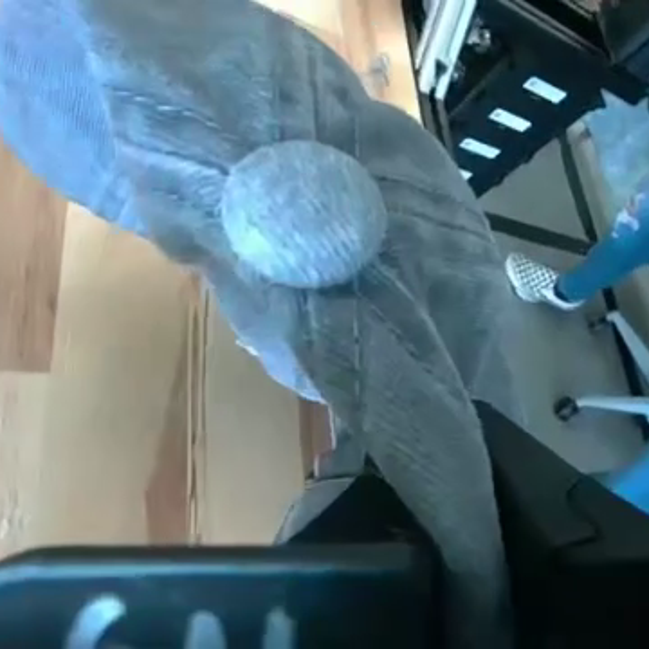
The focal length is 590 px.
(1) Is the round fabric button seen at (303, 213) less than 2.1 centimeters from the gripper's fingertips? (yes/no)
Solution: no
